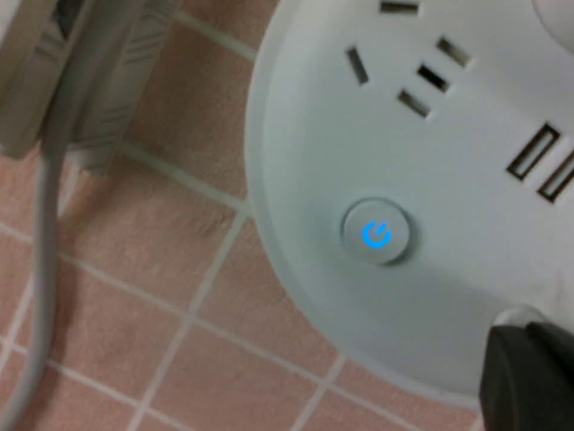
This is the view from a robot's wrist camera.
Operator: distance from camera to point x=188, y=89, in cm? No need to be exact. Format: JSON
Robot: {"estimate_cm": 15}
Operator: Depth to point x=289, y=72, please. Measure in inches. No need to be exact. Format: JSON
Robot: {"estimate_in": 5}
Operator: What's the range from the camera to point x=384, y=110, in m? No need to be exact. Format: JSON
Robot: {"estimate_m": 0.12}
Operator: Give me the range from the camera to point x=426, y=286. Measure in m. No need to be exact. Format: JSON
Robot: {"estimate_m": 0.13}
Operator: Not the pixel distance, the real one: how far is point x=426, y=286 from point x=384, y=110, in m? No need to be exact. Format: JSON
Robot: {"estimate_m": 0.04}
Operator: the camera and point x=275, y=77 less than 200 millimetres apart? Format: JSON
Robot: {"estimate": true}
